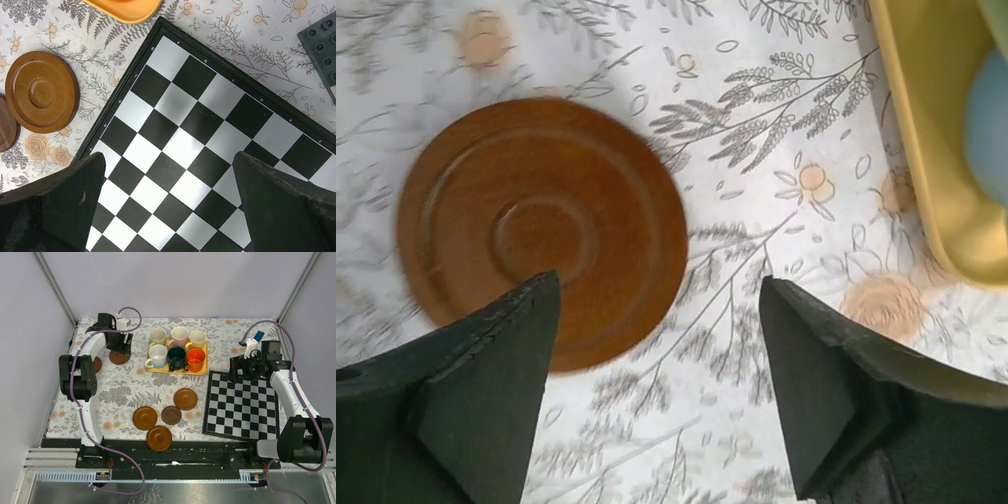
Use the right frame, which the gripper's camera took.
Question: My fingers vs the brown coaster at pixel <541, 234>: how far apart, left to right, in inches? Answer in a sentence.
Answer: The lateral shift required before the jaws line up with the brown coaster at pixel <541, 234> is 1.8 in left.

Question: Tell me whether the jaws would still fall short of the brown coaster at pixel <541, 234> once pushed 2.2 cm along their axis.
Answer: yes

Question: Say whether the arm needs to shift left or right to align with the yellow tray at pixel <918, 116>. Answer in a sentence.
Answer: From the hand's current position, the yellow tray at pixel <918, 116> is to the right.

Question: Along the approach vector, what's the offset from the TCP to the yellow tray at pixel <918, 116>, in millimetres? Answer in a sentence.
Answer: Projected onto the approach axis, the distance from the fingertips to the yellow tray at pixel <918, 116> comes to 79 mm.

